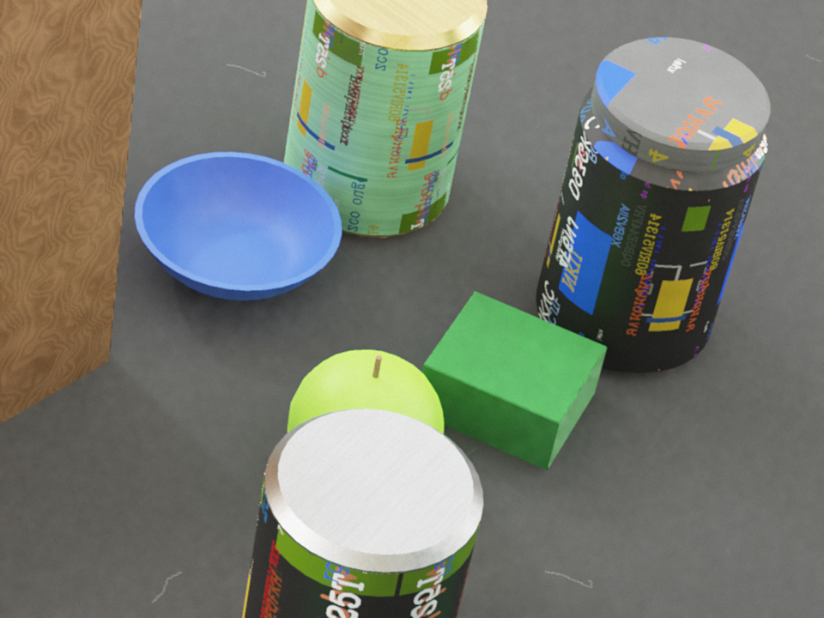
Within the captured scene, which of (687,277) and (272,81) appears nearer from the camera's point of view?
(687,277)

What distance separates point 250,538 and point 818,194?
13.74 inches

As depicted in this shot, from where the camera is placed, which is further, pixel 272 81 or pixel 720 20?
pixel 720 20

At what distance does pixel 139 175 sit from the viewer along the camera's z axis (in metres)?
1.134

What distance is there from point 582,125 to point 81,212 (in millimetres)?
203

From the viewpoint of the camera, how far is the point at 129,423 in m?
1.025

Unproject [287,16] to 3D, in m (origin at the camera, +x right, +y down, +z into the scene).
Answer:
(-0.059, -0.138, 1.233)

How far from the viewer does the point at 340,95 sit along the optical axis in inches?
42.33

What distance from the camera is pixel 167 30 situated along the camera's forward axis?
1.212 metres

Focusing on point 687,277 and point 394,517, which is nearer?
point 394,517

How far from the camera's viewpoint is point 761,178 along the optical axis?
1.195 m

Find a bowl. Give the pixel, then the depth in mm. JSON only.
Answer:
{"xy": [238, 225], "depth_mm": 1114}

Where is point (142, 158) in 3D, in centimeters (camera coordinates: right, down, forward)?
(-11.8, -6.6, 114.3)

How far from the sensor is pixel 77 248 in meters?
0.986

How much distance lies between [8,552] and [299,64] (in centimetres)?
25.4

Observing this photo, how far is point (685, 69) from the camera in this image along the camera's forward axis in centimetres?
103.5

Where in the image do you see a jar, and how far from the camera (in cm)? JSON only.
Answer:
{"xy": [654, 201], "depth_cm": 101.7}

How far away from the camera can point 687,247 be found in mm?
1034

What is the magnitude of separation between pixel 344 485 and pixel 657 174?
0.217 m
